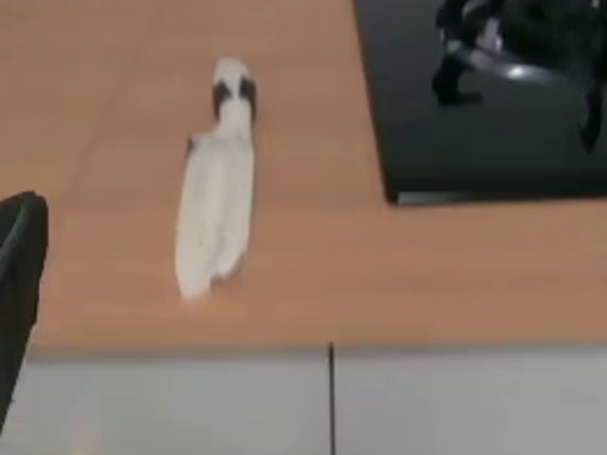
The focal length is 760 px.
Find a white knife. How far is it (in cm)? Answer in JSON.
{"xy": [215, 215], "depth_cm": 39.8}
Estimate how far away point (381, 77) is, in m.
0.54
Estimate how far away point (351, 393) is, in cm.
41.1
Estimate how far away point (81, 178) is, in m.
0.45
